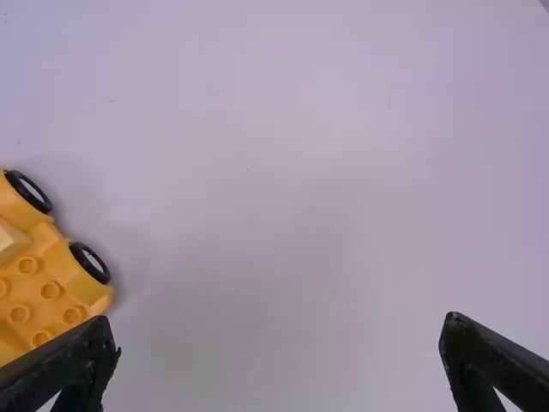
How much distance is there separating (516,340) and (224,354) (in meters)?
0.217

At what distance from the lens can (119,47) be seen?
8.02 inches

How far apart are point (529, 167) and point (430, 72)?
0.374 ft

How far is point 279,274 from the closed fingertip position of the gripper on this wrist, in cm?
11.6

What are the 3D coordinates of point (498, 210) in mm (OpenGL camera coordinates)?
(173, -1, -258)

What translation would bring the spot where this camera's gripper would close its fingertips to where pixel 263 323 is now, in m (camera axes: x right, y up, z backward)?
(-0.008, -0.034, -0.111)

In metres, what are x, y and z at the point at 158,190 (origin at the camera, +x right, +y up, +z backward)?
(-0.070, 0.012, -0.200)

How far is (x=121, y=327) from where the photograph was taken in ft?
0.611

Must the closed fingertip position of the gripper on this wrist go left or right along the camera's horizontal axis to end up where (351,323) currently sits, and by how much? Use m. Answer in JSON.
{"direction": "right", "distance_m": 0.049}

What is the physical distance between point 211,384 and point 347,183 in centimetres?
15.2

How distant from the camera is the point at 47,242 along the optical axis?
0.536 feet

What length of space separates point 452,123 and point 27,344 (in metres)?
0.301

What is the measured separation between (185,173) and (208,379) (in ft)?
0.400

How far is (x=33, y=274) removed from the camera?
15.9 centimetres

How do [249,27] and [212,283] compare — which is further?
[249,27]

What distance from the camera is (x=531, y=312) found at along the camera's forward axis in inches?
10.03

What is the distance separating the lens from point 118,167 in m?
0.196

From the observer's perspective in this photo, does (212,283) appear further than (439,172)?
No

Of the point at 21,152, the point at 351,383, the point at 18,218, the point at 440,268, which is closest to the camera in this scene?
the point at 18,218

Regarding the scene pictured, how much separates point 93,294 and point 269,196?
11.2 cm

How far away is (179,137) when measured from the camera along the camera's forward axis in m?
0.206

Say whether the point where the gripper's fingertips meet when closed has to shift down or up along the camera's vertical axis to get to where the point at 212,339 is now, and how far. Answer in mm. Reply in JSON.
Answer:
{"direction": "down", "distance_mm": 41}

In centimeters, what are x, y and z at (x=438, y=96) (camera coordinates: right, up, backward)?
(12.6, 8.7, -25.7)

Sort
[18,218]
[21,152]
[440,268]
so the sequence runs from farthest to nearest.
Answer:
1. [440,268]
2. [21,152]
3. [18,218]

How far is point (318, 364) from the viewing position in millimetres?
211

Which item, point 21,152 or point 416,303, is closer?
point 21,152

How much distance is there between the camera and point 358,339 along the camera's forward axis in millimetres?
219
